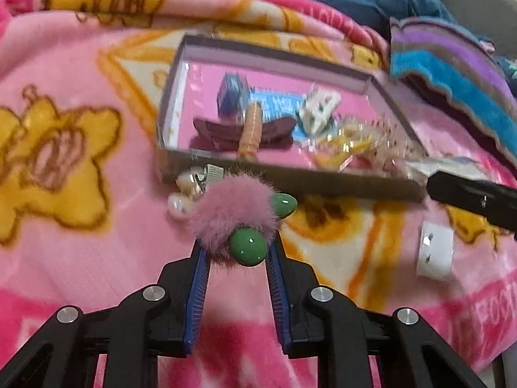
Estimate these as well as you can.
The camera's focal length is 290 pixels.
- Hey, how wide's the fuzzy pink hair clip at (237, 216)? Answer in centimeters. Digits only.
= 3.3
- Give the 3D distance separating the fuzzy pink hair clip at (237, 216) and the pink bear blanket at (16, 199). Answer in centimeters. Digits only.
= 19.2
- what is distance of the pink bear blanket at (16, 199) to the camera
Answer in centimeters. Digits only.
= 18.0
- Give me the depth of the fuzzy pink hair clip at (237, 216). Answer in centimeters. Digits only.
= 10.9
